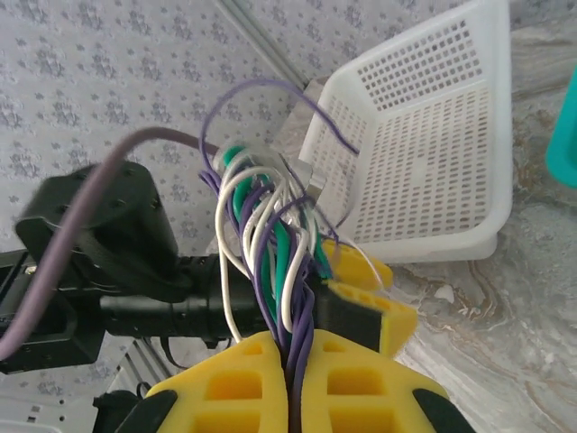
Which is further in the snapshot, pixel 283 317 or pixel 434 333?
pixel 434 333

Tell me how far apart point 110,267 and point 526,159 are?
427 millimetres

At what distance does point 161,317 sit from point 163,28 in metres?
0.697

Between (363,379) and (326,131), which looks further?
(326,131)

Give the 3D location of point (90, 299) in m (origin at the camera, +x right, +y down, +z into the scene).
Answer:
(-0.120, 0.050, 0.210)

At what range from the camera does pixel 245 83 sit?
2.768 feet

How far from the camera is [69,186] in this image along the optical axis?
189mm

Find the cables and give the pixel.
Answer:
(270, 243)

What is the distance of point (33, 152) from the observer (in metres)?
0.616

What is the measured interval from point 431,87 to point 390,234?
0.245m

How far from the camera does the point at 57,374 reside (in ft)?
2.240

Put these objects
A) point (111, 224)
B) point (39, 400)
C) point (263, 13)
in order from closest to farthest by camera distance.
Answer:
1. point (111, 224)
2. point (39, 400)
3. point (263, 13)

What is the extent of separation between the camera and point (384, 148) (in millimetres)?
550

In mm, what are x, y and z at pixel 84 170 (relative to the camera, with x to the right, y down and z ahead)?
(-118, -27, 201)

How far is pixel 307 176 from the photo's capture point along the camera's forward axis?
0.203 m

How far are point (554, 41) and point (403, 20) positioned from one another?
9.85 inches

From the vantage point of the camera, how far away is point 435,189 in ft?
1.456

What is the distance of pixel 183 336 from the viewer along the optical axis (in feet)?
0.749
